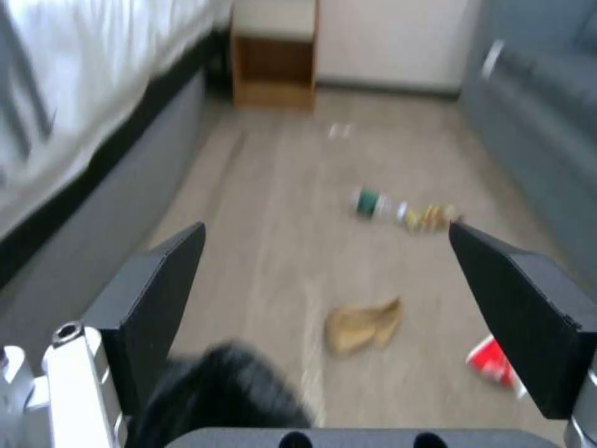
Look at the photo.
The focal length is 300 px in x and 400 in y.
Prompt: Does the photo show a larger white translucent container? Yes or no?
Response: No

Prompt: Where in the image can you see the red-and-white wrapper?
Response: <490, 366>

